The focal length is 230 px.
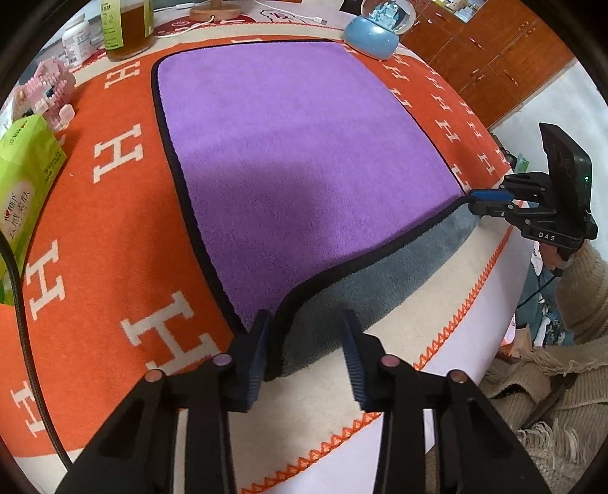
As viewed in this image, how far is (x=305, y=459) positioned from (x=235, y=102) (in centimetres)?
27.8

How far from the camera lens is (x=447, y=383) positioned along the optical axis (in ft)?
0.206

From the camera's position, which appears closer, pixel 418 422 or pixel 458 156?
pixel 418 422

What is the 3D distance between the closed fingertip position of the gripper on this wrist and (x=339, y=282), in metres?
0.030

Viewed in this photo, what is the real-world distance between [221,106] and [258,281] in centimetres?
15.0

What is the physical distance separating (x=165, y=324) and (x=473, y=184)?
389 millimetres

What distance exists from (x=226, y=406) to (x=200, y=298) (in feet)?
0.244

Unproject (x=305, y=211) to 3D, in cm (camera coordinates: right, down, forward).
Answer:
(0.2, -3.1, 15.5)

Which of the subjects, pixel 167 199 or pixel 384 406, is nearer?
pixel 384 406

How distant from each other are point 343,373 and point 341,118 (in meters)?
0.218

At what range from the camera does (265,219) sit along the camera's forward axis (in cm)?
14.5

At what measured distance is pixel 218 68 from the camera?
17.1cm

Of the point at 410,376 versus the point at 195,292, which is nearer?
the point at 410,376

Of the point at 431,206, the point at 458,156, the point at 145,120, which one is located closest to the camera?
the point at 145,120

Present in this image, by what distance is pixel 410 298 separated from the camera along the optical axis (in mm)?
168

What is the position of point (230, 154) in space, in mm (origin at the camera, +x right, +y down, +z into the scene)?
(-51, -73, 149)

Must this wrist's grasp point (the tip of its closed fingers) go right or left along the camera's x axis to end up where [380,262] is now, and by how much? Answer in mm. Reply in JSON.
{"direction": "right", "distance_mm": 51}

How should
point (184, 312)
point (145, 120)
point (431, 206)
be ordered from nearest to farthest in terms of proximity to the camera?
1. point (184, 312)
2. point (145, 120)
3. point (431, 206)

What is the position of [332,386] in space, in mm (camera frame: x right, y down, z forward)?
(19, 82, 131)

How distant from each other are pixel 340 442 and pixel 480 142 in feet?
1.794

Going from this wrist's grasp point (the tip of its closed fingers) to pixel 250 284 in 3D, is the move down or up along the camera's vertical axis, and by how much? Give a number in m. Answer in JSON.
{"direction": "up", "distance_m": 0.019}

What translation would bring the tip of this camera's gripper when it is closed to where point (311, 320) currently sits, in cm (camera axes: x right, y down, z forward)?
(0.5, -0.2, -1.2)

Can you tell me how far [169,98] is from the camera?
0.146 metres

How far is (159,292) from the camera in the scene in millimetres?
116

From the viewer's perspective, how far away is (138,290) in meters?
0.112

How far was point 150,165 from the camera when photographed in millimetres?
133

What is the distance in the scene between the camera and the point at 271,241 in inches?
5.59
